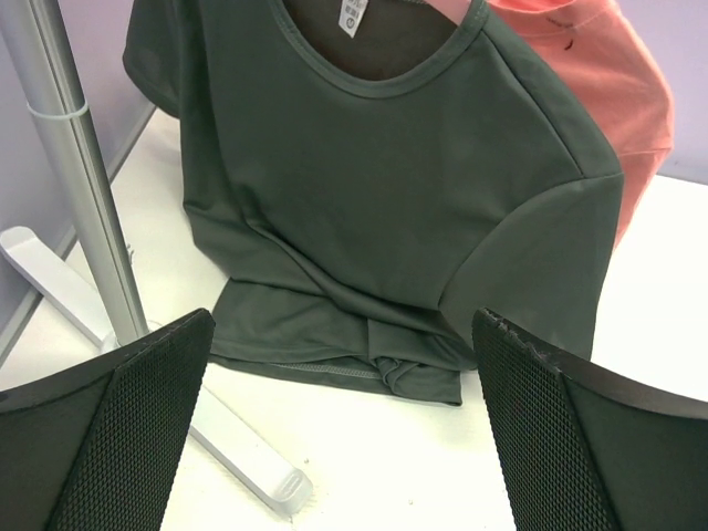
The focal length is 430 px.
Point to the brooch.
not in this picture
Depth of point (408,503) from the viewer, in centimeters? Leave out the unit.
35.6
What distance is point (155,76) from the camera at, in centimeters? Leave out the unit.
44.8
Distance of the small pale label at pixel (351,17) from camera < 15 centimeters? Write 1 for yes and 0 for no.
0
